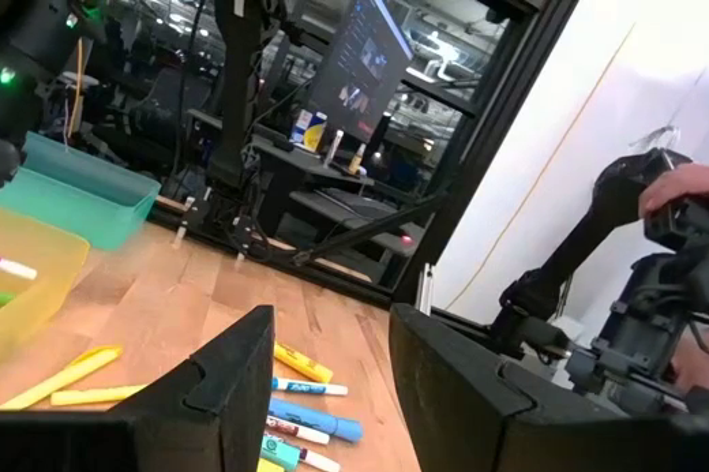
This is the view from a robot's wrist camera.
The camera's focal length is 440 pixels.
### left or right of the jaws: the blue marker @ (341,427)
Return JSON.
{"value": "right"}

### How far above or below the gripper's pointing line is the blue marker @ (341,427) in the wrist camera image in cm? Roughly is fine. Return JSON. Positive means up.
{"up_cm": -24}

